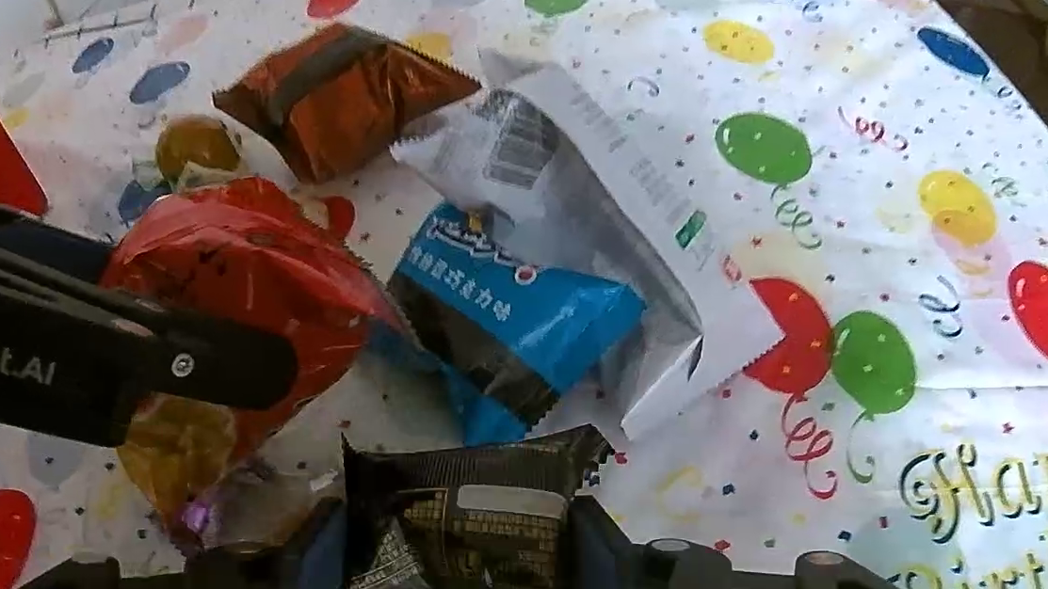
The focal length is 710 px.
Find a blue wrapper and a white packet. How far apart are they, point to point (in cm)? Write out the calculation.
Blue wrapper: at (513, 335), depth ≈ 19.0 cm
White packet: at (571, 191), depth ≈ 20.1 cm
Gap across the image ≈ 4.6 cm
Depth gap = 20.1 - 19.0 = 1.1 cm
Total distance = sqrt(gap across the image^2 + depth gap^2) = sqrt(4.6^2 + 1.1^2) = 4.7 cm
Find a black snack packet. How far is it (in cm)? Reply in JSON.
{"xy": [482, 517], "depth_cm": 12.4}
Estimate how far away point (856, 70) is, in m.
0.30
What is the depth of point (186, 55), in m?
0.41
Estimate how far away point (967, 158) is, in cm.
24.9
